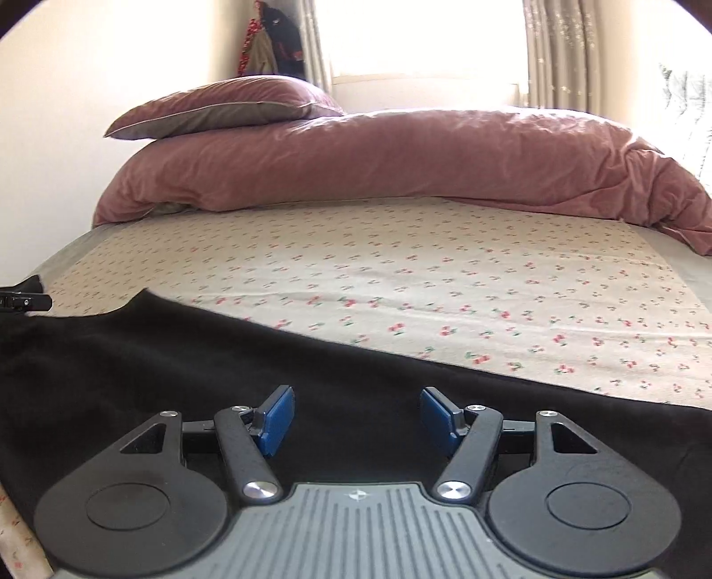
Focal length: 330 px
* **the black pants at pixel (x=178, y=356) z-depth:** 10.7 inches
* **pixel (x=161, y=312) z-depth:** 12.6 inches
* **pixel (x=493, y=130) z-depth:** 21.1 inches
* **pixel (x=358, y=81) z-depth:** 82.7 inches
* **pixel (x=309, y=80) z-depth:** 80.3 inches
